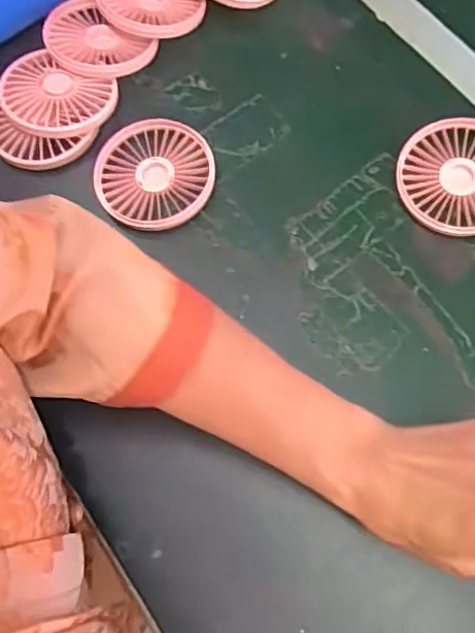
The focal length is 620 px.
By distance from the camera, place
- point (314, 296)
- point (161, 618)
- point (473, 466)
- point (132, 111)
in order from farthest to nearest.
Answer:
point (132, 111) > point (314, 296) > point (161, 618) > point (473, 466)

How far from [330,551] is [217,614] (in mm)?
77

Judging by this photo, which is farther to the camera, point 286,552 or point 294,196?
point 294,196

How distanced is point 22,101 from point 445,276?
1.106 ft

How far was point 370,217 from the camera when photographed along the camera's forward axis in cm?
44.6

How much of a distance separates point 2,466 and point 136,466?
0.460 ft

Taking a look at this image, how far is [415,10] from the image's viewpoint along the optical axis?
494 millimetres

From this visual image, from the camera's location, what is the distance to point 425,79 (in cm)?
46.8

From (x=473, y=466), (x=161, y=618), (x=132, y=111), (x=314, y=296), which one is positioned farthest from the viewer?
(x=132, y=111)

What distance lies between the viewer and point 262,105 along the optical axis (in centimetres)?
47.9

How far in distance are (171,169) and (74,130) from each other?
79 mm

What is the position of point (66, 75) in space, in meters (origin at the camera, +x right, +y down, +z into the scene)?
(-0.133, -0.187, 0.478)

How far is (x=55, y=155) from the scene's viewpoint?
0.474 meters

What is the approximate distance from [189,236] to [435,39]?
25.8 centimetres

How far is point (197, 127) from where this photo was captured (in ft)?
1.554

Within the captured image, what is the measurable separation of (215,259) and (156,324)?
0.420 feet

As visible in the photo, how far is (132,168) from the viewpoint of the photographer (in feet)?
1.529

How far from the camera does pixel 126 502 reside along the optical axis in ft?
1.329

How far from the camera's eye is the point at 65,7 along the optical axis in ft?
1.638

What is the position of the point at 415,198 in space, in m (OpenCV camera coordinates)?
(0.127, -0.084, 0.439)

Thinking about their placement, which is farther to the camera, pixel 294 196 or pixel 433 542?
pixel 294 196

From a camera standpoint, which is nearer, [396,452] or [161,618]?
[396,452]

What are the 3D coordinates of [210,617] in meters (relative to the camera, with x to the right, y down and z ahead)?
(-0.016, 0.179, 0.384)
